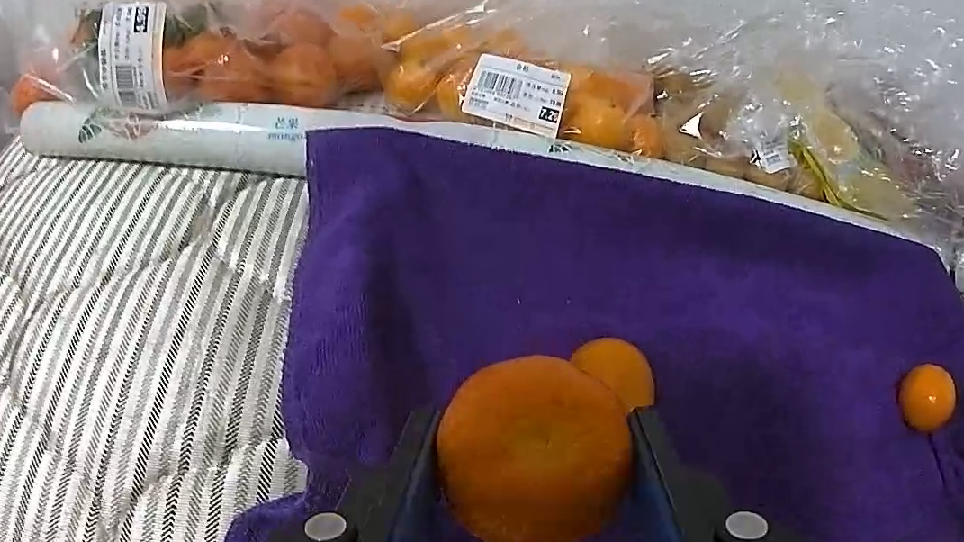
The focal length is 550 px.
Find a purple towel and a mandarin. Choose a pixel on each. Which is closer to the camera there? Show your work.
Purple towel: pixel (634, 251), depth ~ 25.0 cm
Mandarin: pixel (535, 454), depth ~ 9.6 cm
Compare the depths: 9.6 < 25.0
Closer to the camera: mandarin
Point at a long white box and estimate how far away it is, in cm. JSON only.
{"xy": [184, 130], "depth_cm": 22.0}
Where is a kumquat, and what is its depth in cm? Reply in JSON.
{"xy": [928, 397], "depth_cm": 21.2}
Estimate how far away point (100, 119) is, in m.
0.206
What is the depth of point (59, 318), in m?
0.165
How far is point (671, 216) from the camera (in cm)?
25.3
